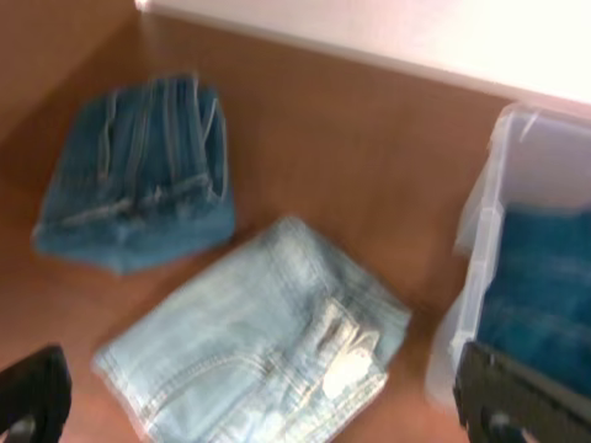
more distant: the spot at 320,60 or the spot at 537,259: the spot at 320,60
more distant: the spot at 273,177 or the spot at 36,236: the spot at 273,177
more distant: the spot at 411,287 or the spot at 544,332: the spot at 411,287
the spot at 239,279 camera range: 38.6 centimeters
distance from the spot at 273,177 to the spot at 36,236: 27.7 centimeters
